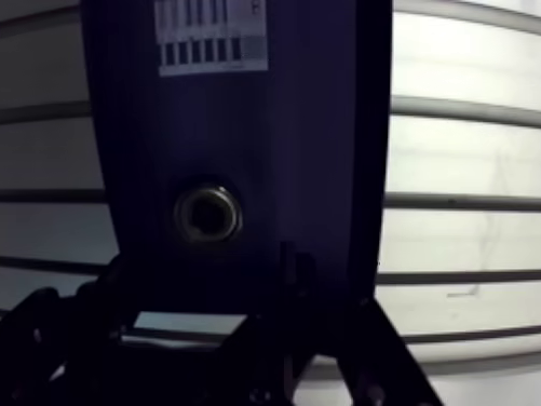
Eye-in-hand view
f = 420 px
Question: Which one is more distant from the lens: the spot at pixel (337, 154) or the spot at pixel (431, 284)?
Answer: spot at pixel (431, 284)

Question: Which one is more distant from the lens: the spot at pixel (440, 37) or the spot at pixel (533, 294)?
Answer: spot at pixel (533, 294)

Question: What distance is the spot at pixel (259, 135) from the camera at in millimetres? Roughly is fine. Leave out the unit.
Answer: 191

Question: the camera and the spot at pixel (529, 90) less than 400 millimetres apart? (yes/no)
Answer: Yes

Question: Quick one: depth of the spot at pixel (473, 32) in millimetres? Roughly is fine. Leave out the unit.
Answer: 168

